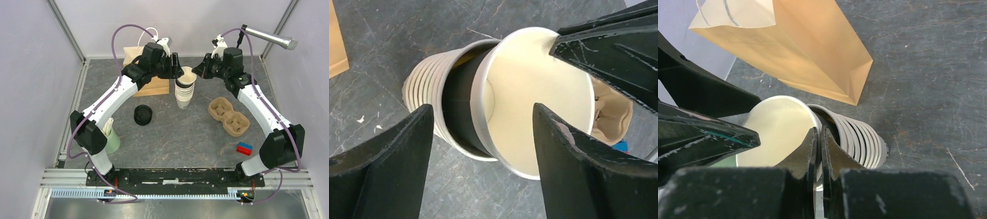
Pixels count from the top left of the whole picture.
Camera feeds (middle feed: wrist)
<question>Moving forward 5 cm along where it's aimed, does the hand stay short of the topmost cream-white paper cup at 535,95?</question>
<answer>No</answer>
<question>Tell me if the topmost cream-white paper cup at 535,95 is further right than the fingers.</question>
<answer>Yes</answer>
